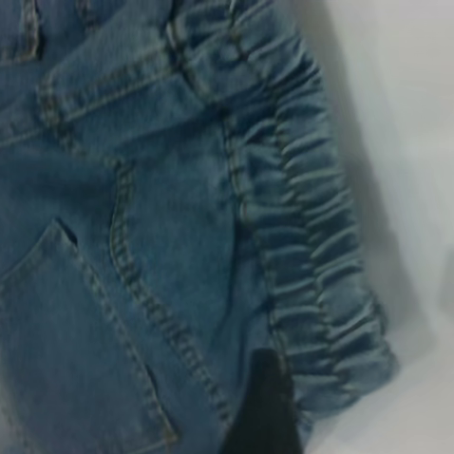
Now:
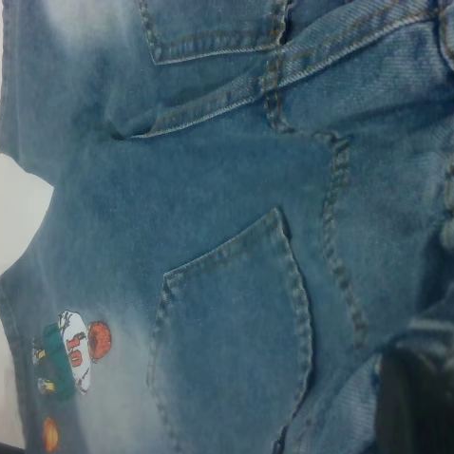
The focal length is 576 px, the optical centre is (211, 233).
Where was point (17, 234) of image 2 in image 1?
out of view
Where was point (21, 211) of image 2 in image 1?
out of view
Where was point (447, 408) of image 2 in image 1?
on the gripper
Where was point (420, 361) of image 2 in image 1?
on the gripper
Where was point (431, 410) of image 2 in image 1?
on the gripper
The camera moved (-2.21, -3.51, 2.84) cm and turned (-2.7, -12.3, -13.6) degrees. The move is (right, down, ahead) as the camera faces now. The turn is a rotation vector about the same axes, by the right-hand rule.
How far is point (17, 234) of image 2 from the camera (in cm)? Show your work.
In image 1: out of view, so can't triangulate
Depth by eye ≈ 54.5 cm
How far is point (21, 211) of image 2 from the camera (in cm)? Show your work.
In image 1: out of view, so can't triangulate
Depth by eye ≈ 53.7 cm
